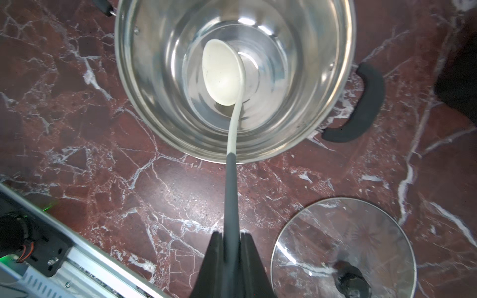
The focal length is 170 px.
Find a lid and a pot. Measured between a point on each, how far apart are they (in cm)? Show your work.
Lid: pixel (341, 229), depth: about 29.5 cm
Pot: pixel (292, 39), depth: about 25.9 cm
Difference in the image plane: about 30.7 cm
Depth difference = 29.5 - 25.9 = 3.6 cm
Total distance = sqrt(difference in the image plane^2 + depth difference^2) = sqrt(30.7^2 + 3.6^2) = 30.9 cm
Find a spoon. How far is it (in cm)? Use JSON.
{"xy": [222, 63], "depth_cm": 20.9}
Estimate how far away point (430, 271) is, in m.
0.290
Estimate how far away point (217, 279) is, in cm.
6.0
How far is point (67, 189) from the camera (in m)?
0.316
